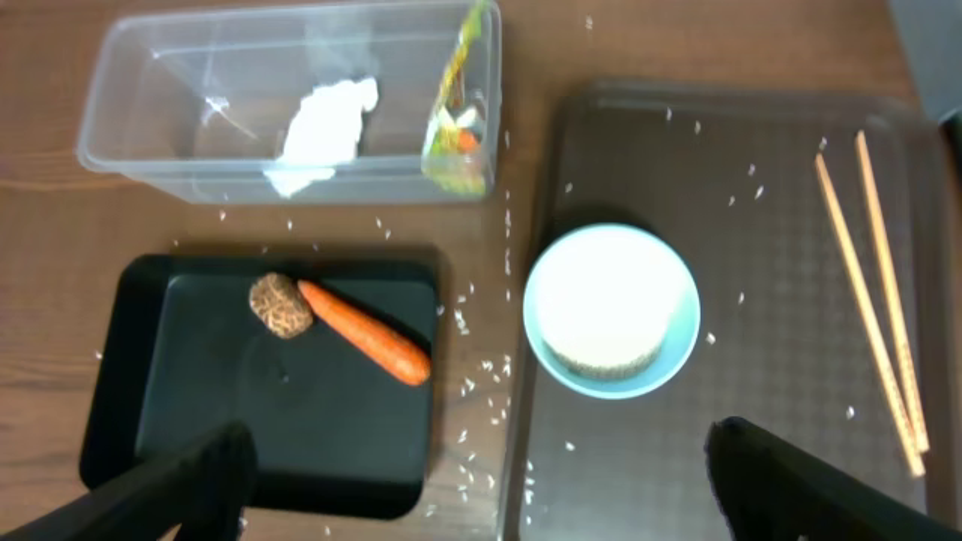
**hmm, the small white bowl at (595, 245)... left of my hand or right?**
right

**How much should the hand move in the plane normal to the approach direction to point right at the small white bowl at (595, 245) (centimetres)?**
right 8.2 centimetres, then down 7.0 centimetres

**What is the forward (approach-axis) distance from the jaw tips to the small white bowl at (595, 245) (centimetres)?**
roughly 26.2 centimetres

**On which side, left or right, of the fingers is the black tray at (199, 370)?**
left

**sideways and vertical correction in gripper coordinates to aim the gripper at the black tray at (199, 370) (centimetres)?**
left 24.5 centimetres, then down 18.7 centimetres

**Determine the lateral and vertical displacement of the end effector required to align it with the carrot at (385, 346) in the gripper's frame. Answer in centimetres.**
left 7.5 centimetres, then down 14.2 centimetres

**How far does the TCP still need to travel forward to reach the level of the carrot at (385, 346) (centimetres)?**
roughly 23.6 centimetres

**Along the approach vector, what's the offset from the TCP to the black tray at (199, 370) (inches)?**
roughly 10.4 inches

